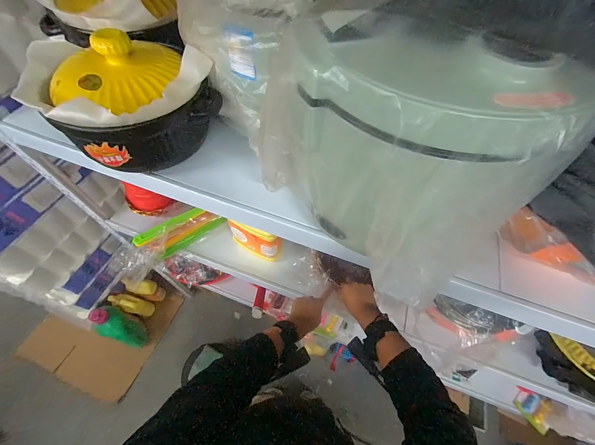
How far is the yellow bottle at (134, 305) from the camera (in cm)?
129.9
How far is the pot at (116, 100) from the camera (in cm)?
39.2
